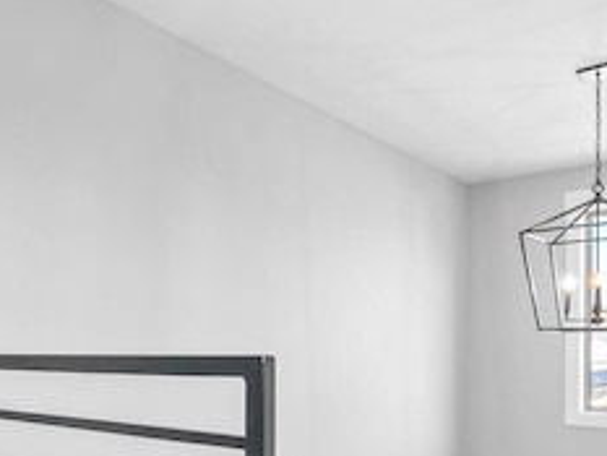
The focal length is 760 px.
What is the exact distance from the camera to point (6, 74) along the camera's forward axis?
7.63 feet

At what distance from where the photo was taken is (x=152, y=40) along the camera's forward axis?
299cm

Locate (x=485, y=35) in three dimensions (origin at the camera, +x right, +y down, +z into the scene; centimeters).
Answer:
(67, -73, 345)

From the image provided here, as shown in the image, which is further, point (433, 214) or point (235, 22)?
point (433, 214)

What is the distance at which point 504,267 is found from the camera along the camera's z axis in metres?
5.80

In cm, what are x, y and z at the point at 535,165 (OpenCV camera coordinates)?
(142, -35, 557)

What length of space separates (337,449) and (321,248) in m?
1.05

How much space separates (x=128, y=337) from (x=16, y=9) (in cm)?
116

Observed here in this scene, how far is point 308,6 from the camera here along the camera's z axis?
305cm

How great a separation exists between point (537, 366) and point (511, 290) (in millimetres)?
551

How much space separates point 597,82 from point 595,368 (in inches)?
89.0

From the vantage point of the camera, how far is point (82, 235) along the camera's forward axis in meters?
2.52

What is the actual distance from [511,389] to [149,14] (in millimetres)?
3851

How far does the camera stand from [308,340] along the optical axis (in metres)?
3.84

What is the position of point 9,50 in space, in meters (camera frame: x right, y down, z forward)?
(-0.93, -0.56, 2.35)

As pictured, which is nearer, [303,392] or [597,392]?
[303,392]

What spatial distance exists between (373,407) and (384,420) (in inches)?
6.7

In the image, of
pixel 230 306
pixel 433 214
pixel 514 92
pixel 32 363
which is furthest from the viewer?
pixel 433 214

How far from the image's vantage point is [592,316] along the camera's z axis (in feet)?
11.6

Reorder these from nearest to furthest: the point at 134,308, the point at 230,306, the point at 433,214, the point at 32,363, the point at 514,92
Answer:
the point at 32,363, the point at 134,308, the point at 230,306, the point at 514,92, the point at 433,214

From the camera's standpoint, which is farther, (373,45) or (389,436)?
(389,436)

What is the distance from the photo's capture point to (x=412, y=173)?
519 cm

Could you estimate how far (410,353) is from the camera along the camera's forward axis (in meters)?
4.99
